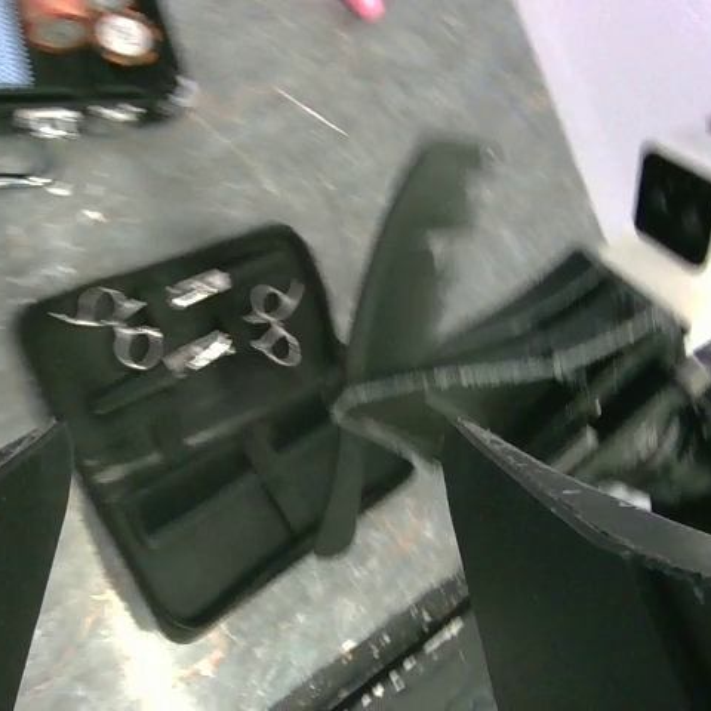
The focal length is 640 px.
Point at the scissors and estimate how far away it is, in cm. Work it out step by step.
Location: (91, 304)
Edges: (81, 297), (162, 354)
Apparent span = √((162 − 81)² + (354 − 297)²) = 99 px
True span ≈ 5.9 cm
Distance = focal length × true span ÷ apparent span = 640 × 5.9 ÷ 99 = 38.1 cm
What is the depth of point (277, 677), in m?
0.408
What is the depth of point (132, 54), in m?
0.419
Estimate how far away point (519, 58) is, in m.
0.715
